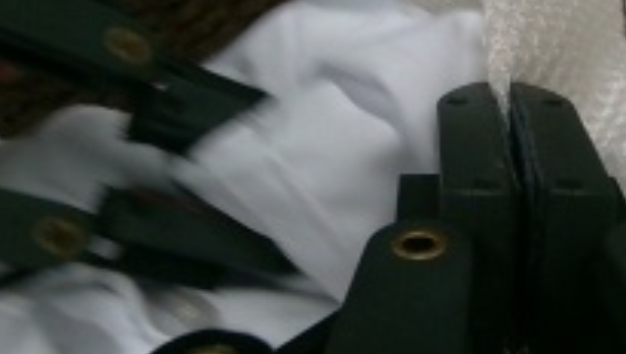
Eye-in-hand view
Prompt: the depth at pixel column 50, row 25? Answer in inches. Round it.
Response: That's 4 inches.

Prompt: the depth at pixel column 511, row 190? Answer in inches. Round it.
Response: That's 3 inches.

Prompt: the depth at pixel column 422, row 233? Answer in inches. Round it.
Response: That's 3 inches.

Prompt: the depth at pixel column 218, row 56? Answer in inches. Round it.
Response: That's 12 inches.

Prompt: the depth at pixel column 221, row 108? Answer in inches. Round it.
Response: That's 5 inches.

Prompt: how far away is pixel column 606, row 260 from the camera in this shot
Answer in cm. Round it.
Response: 7 centimetres, roughly.

